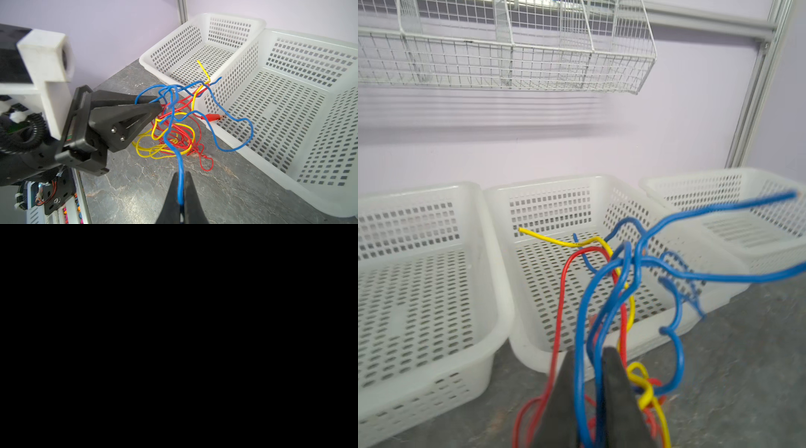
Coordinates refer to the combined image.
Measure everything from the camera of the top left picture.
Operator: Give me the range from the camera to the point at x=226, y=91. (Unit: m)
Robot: 0.345 metres
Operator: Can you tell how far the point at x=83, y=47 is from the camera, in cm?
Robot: 50.0 centimetres
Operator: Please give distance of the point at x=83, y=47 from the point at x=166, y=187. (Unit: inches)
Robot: 24.7 inches
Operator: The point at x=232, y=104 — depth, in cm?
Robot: 36.5 centimetres
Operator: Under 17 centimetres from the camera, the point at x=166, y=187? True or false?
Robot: true
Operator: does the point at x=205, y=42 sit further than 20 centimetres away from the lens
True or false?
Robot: true
